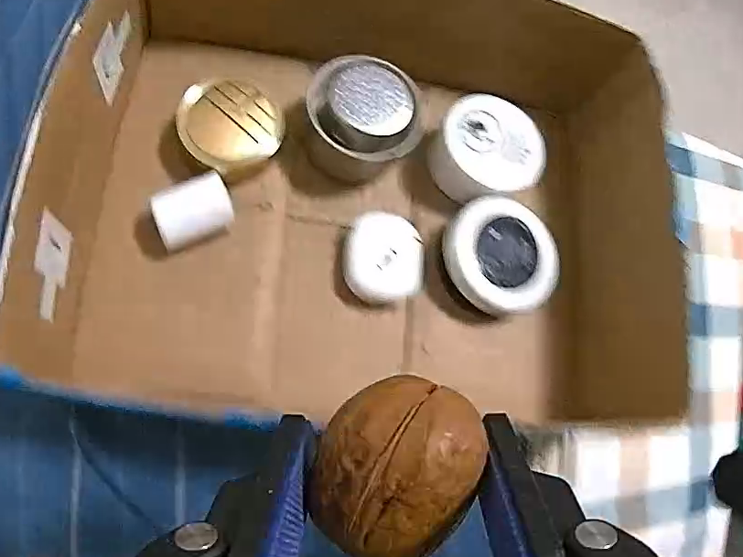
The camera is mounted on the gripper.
Question: If the white cylinder @ <192, 210> and the walnut swapped places, would the white cylinder @ <192, 210> end up farther from the camera than it is now?
A) no B) yes
Answer: A)

Question: Which way would a fan aimed from the walnut at the gold lid push the air, right or left as seen by the camera?
A) left B) right
Answer: A)

Question: Does a push to the left in the image carry the walnut away from or toward the white cylinder @ <192, 210>?
A) away from B) toward
Answer: B)

Question: If you scatter-plot the objects' pixel coordinates on matplotlib's default y-up axes without inverting them, which of the white cylinder @ <192, 210> or the walnut is plotted higher?
A) the white cylinder B) the walnut
Answer: B)

Question: If detections are sorted by top-left-origin y in descending order, which comes first, the walnut or the gold lid?
A) the walnut B) the gold lid
Answer: A)

Question: If the gold lid and the walnut swapped places, would the gold lid end up closer to the camera than it is now?
A) yes B) no
Answer: A)

